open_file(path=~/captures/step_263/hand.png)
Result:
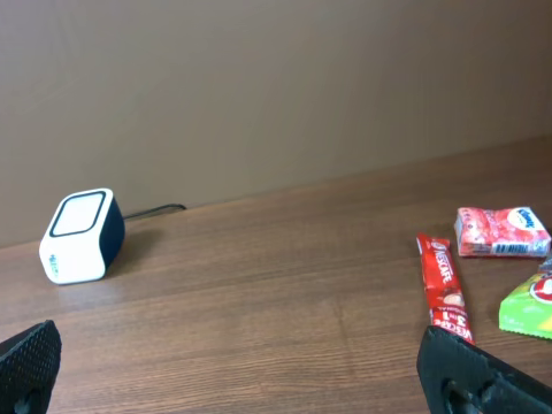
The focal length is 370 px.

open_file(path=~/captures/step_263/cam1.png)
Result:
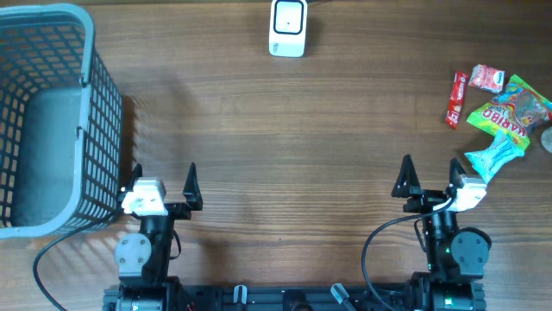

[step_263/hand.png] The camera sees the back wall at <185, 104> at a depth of 22 in.
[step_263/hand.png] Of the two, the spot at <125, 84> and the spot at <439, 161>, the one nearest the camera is the spot at <125, 84>.
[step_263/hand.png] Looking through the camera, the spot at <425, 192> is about 22 in away.
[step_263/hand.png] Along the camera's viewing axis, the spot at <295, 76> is 22 in out.
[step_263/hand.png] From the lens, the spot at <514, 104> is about 24 in away.
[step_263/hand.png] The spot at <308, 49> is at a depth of 22 in.
